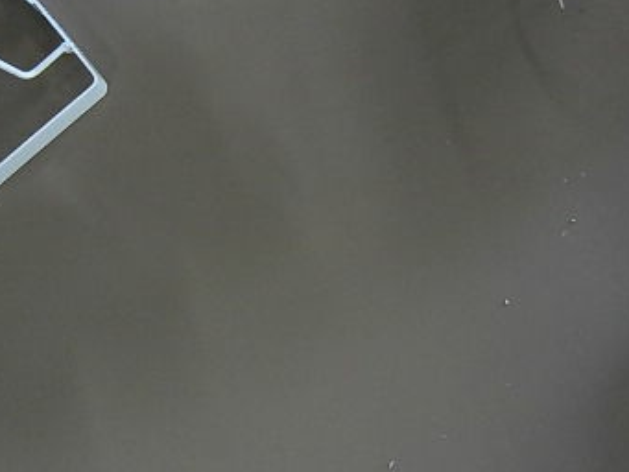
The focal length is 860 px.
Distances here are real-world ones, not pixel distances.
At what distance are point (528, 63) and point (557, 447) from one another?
0.590 feet

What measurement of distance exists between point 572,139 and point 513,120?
1.14 inches

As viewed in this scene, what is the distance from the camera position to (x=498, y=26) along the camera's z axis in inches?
16.23

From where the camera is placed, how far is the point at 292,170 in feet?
1.362

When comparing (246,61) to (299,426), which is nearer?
(299,426)

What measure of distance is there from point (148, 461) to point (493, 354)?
0.169m

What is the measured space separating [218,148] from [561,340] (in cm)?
18.7

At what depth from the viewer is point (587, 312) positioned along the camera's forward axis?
0.390 meters

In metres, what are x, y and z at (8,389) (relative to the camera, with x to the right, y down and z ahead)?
(-0.147, 0.074, 0.418)

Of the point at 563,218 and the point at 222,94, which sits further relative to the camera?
the point at 222,94

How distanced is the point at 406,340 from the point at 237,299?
8.3 centimetres

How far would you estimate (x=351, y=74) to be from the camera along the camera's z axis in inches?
16.45

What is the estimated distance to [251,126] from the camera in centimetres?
42.1

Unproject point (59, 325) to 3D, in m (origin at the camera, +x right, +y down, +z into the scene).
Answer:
(-0.123, 0.043, 0.419)

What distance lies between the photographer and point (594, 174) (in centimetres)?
39.8

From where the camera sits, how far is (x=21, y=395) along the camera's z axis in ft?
1.368

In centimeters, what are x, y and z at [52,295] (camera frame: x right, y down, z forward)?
(-12.7, 2.9, 42.2)

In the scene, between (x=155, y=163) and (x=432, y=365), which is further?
(x=155, y=163)

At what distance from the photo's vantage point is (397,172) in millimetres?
409

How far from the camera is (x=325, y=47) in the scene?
421 millimetres
